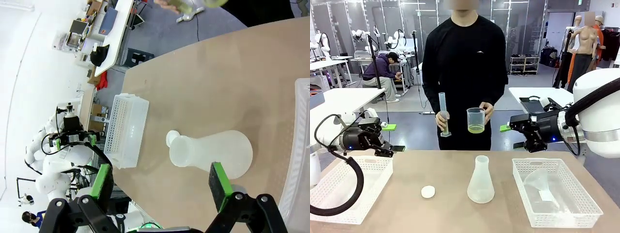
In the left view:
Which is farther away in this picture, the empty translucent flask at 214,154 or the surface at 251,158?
The surface at 251,158
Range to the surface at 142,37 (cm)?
292 centimeters
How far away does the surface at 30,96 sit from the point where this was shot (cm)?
305 centimeters
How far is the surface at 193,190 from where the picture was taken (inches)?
17 inches
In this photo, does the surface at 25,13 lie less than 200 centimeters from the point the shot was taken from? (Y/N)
N
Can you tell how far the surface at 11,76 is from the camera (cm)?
273 centimeters
